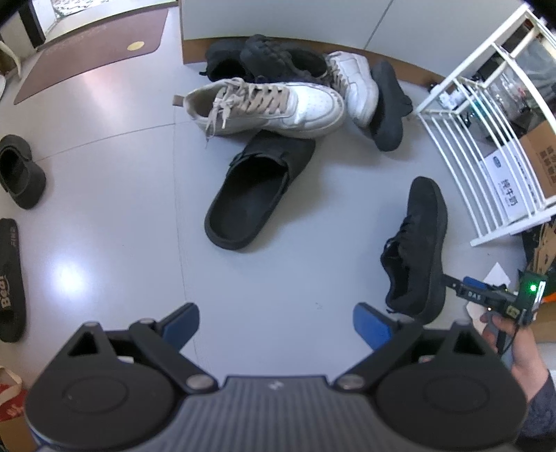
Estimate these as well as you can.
Q1. Which is nearer the left edge of the frame, the black clog at column 257, row 195 or the black knit sneaker at column 417, row 243?
A1. the black clog

Q2. If a wiper moved rightward across the whole photo, which would it pass later, the white sneaker at column 268, row 108 or the black knit sneaker at column 417, row 243?
A2. the black knit sneaker

Q3. If the picture loses rows of pixels from its bottom, does the white sneaker at column 268, row 108 outlast the black clog at column 257, row 195?
A3. yes

